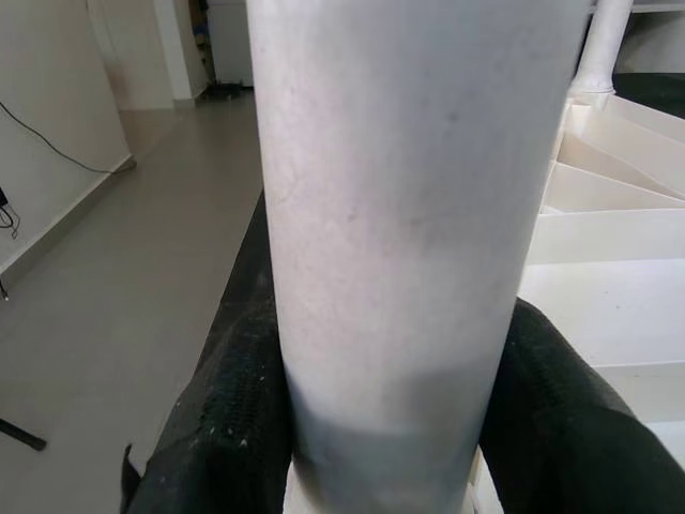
So how far away from us is pixel (453, 453) in this picture?
Answer: 2.8 inches
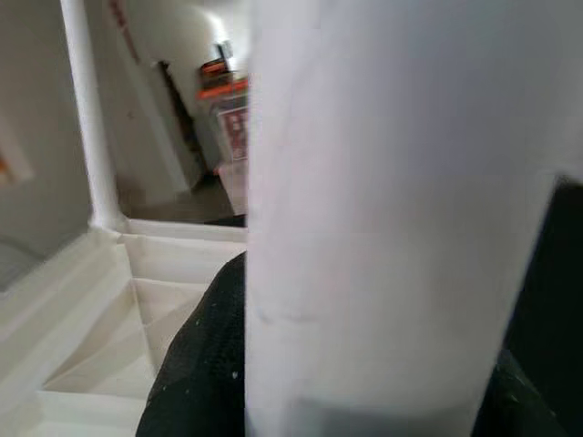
So how far away from us is pixel (403, 181) in this picture?
Answer: 2.6 inches
